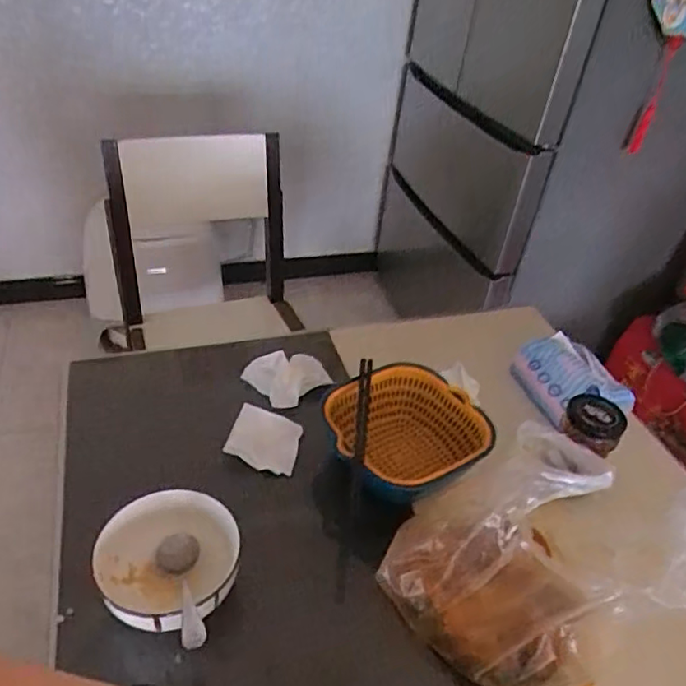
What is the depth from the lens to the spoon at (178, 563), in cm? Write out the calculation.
Opposite edges: (179, 532), (189, 650)
Real size across the view ≈ 10.3 cm
Size in the image = √((189 − 179)² + (650 − 532)²) = 118 px
Focal length ≈ 600 px
Distance = focal length × real size / size in the image = 600 × 10.3 / 118 = 52.4 cm
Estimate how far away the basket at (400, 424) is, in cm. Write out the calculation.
Opposite edges: (343, 461), (459, 391)
Real size across the view ≈ 16.5 cm
Size in the image = √((459 − 343)² + (461 − 391)²) = 135 px
Distance = focal length × real size / size in the image = 600 × 16.5 / 135 = 73.3 cm
